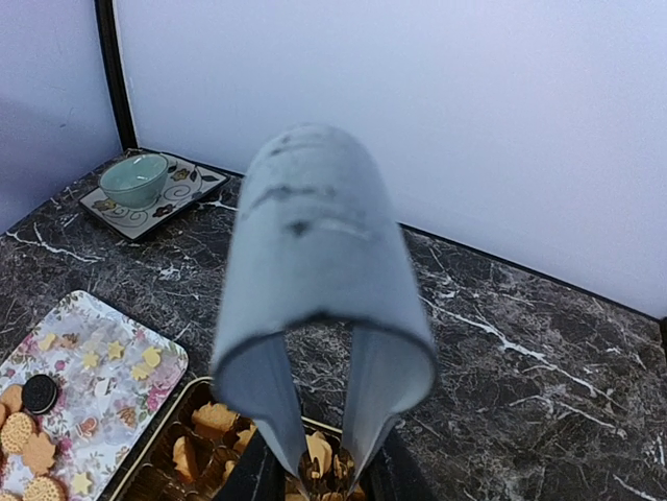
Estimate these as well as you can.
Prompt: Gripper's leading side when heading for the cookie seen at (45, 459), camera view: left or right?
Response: left

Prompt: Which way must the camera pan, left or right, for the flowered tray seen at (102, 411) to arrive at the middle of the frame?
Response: left

